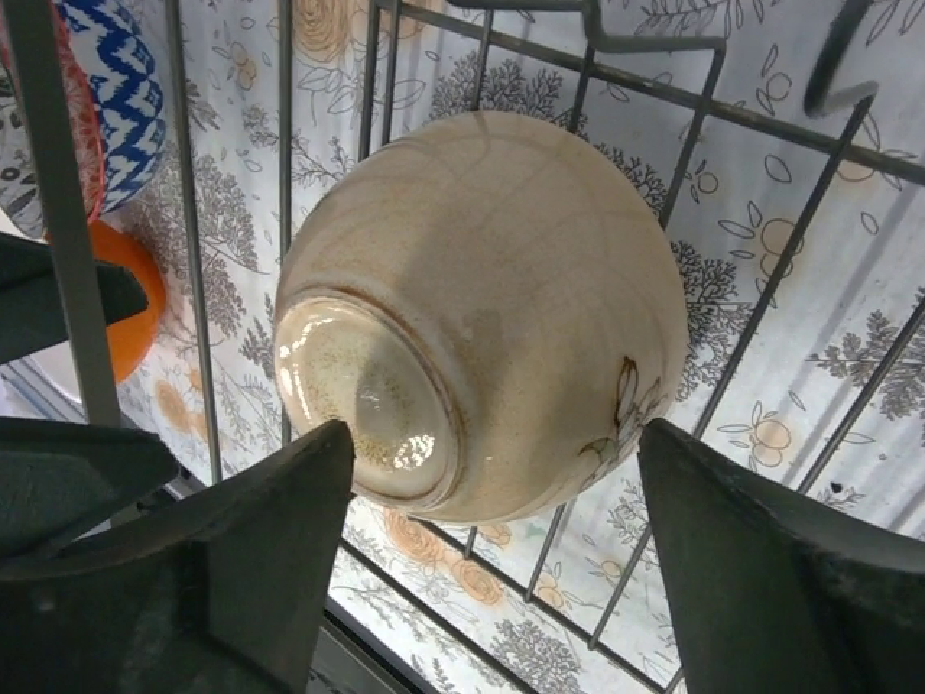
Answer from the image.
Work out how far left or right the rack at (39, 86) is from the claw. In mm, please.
86 millimetres left to line up with the rack at (39, 86).
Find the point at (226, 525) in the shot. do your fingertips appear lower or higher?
In the shot, the fingertips appear higher than the point at (226, 525).
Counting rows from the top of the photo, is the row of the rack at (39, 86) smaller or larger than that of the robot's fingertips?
The row number is smaller for the rack at (39, 86).
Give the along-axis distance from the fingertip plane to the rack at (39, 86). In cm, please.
That'd be 3.2 centimetres.
